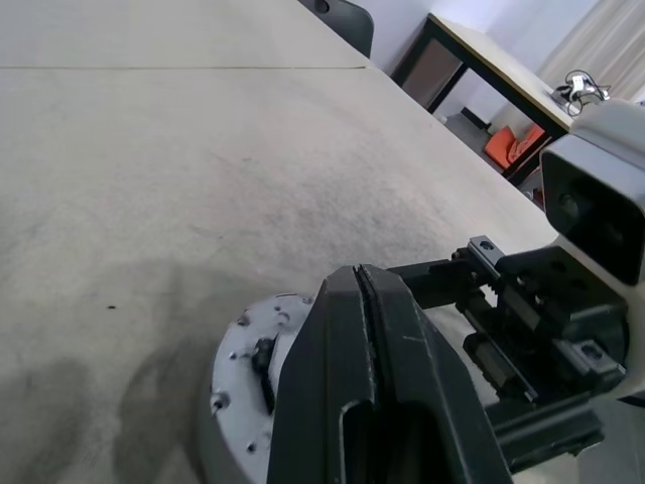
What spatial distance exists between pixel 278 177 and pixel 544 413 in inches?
6.32

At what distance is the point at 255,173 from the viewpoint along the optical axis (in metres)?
0.21

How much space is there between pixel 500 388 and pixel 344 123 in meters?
0.24

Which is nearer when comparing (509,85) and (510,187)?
(510,187)

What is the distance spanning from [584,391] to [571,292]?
28mm

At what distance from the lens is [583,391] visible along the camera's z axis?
0.350 ft

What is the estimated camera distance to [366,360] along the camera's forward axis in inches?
2.39

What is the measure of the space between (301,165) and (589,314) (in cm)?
16.8

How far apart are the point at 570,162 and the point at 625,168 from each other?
0.48 inches

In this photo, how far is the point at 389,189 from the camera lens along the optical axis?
0.28 m

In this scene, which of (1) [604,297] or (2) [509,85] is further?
(2) [509,85]

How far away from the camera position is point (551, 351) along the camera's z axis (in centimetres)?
11.4

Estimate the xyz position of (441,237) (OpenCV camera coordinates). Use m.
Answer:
(0.081, -0.004, 0.270)

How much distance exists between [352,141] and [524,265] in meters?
0.18

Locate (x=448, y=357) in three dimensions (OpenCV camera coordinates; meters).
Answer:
(0.020, 0.018, 0.064)

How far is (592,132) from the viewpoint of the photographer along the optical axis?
0.353 feet

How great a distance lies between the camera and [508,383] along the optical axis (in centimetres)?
12.2

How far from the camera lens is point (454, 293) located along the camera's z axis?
15.4 cm

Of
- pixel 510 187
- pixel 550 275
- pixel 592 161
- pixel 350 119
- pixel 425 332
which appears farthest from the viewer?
pixel 510 187

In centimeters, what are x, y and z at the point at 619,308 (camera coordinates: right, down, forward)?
(8.4, 1.8, 11.1)

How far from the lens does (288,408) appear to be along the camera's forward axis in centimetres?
5.9

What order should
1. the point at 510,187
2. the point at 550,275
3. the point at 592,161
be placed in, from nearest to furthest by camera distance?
the point at 592,161 < the point at 550,275 < the point at 510,187

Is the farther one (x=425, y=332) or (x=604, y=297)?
(x=604, y=297)
